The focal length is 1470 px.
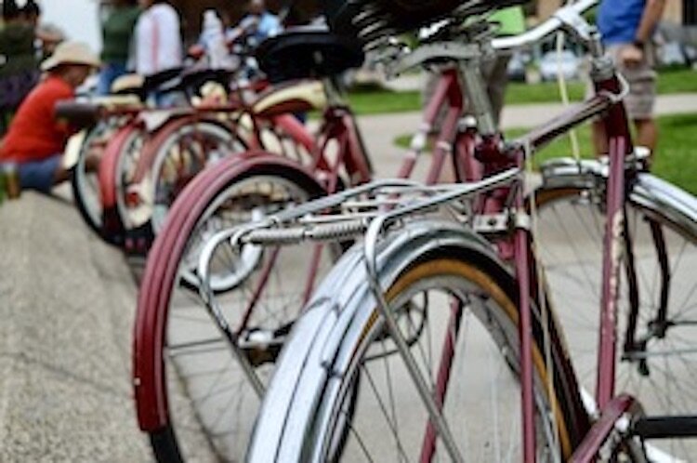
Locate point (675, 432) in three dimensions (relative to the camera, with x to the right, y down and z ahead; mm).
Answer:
(560, 345, 2523)

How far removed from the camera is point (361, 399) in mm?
3516

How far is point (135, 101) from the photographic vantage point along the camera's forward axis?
831 centimetres

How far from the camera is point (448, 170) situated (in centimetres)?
440

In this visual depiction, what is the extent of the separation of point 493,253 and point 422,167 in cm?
271

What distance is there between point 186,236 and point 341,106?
1176mm

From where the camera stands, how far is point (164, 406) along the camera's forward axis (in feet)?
10.9

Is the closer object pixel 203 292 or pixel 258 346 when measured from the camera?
pixel 203 292

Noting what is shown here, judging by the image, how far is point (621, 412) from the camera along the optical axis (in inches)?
97.8

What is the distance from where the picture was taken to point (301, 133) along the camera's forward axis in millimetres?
6723

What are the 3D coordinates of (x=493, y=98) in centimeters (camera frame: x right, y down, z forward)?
(53, -49, 539)

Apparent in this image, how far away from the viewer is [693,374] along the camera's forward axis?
338cm

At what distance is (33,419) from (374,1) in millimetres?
1832

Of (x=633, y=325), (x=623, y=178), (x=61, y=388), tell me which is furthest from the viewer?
(x=61, y=388)

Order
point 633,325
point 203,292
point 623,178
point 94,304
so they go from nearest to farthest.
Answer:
point 203,292 < point 623,178 < point 633,325 < point 94,304

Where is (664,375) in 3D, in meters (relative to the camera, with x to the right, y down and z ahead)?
(0.77, 0.35, 3.60)

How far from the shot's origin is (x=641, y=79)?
598 centimetres

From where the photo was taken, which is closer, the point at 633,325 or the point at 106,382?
the point at 633,325

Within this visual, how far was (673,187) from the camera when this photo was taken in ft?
10.0

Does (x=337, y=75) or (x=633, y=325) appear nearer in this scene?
(x=633, y=325)

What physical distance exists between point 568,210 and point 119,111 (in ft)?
16.3

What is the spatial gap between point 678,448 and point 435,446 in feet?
4.12

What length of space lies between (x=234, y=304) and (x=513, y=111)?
478 inches
